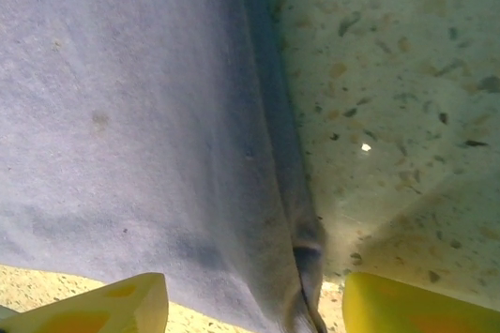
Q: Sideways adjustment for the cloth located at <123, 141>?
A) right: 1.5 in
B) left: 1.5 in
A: B
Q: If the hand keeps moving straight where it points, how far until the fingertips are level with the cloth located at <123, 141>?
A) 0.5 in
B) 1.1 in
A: B
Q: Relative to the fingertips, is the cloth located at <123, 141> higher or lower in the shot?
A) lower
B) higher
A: B
